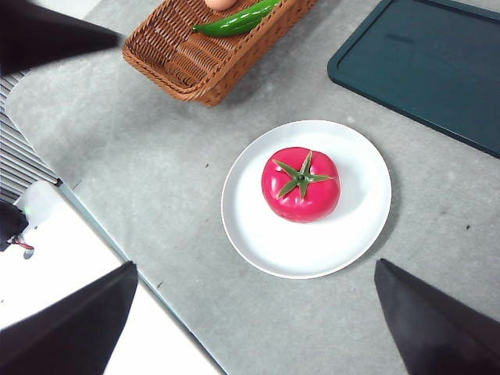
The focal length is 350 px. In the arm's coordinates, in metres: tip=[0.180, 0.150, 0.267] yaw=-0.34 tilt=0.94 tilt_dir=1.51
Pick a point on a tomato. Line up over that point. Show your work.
Tomato: pixel (301, 183)
Going straight down, the gripper lands at: (349, 344)
Error right in the picture ~ -0.019 m
Error up in the picture ~ 0.133 m
Picture right, in the arm's axes = (cos(yaw), sin(yaw)) = (cos(-0.34), sin(-0.34)) = (0.943, -0.333)
Picture up, in the arm's axes = (-sin(yaw), cos(yaw)) = (0.333, 0.943)
Move = error right * picture right + error up * picture up = -0.019 * (0.943, -0.333) + 0.133 * (0.333, 0.943) = (0.026, 0.132) m
New position = tip + move = (0.180, 0.150) + (0.026, 0.132) = (0.206, 0.282) m
Length of the move = sqrt(0.026**2 + 0.132**2) = 0.135 m
Lined up before the move (within 0.02 m)? 0.135 >= 0.02, so no
